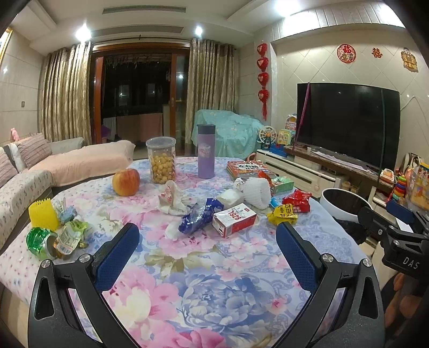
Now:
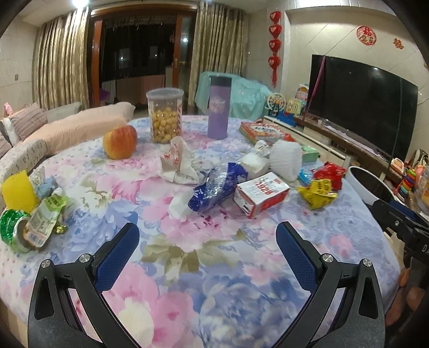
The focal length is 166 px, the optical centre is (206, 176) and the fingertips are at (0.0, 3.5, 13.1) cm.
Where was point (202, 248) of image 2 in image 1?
[187, 256]
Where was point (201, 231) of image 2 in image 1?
[187, 247]
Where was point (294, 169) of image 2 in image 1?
[264, 199]
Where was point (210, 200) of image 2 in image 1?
[192, 224]
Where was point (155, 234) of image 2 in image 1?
[154, 248]
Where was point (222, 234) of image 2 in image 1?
[201, 248]
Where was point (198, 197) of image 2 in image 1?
[185, 223]
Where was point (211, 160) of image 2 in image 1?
[199, 196]
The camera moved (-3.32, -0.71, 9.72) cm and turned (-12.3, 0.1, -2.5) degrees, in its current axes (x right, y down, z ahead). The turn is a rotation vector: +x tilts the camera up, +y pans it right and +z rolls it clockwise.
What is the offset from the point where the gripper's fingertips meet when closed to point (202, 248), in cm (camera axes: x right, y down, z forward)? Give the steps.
Match in image 1: (187, 256)
Lens distortion: too large to triangulate
Depth by eye ≈ 18.5 cm
Right of the camera ≈ -0.4 cm
Down from the camera ≈ 8.6 cm
Offset = (right, down, depth) - fingertips = (-0.4, 8.6, 18.5) - (0.0, 3.5, 13.1) = (-0.4, 5.1, 5.4) cm
Between the fingers? no
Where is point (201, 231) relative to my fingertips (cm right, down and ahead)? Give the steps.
Match in image 1: (187, 247)
Lens distortion: too large to triangulate
Depth by eye ≈ 20.7 cm
Right of the camera ≈ -0.7 cm
Down from the camera ≈ 7.2 cm
Offset = (right, down, depth) - fingertips = (-0.7, 7.2, 20.7) - (0.0, 3.5, 13.1) = (-0.7, 3.7, 7.6) cm
Between the fingers? no
